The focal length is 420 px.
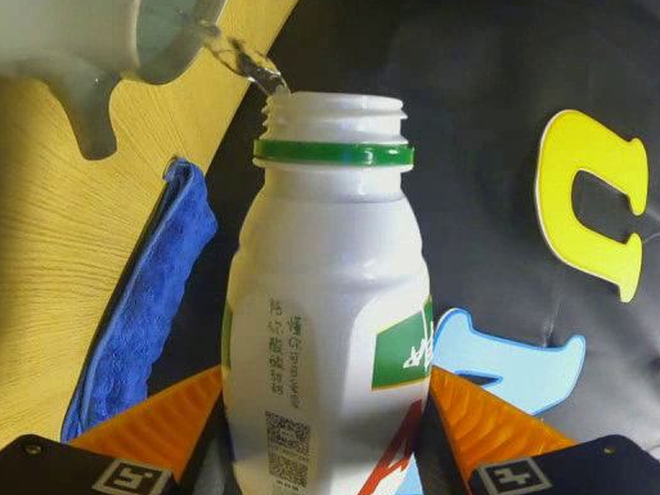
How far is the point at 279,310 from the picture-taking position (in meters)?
0.09

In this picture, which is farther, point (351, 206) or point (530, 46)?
point (530, 46)

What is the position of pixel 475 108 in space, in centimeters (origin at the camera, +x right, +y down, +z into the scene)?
(21.4, -22.3, 53.7)

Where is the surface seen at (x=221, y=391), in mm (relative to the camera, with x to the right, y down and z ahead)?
(-34, 55, 124)

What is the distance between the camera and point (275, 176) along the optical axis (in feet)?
0.29

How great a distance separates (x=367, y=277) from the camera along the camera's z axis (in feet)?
0.28

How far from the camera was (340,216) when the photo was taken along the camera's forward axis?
3.43 inches

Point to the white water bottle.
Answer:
(323,322)

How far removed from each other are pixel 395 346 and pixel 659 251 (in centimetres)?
81.4

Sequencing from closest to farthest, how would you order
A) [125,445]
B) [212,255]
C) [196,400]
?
[125,445] → [196,400] → [212,255]

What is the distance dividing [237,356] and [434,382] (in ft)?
0.22

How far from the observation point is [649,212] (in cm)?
61.0

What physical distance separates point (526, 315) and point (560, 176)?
0.792ft

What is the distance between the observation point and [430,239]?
50.8 cm

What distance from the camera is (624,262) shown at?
57.5 centimetres

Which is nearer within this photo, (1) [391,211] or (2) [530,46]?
(1) [391,211]

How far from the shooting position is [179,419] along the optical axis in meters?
0.10

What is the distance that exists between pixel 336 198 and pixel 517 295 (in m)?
0.51

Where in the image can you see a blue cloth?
[138, 297]
